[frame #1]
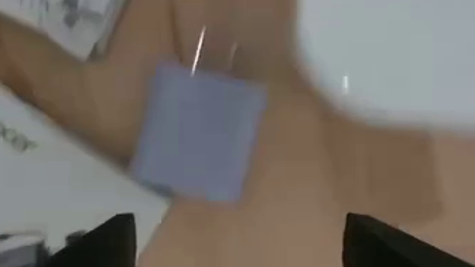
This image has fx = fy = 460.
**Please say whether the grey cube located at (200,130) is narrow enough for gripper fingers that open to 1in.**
no

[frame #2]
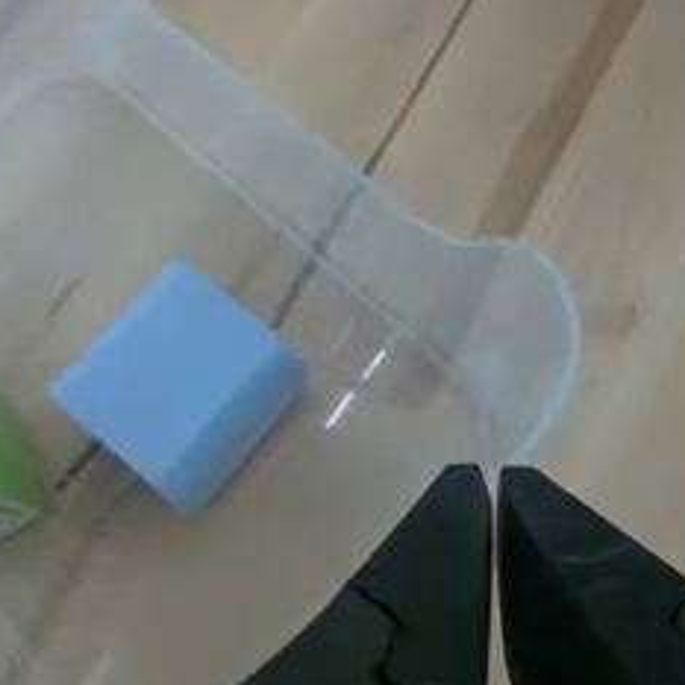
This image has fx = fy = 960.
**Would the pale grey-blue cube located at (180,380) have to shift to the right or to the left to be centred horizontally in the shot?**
right

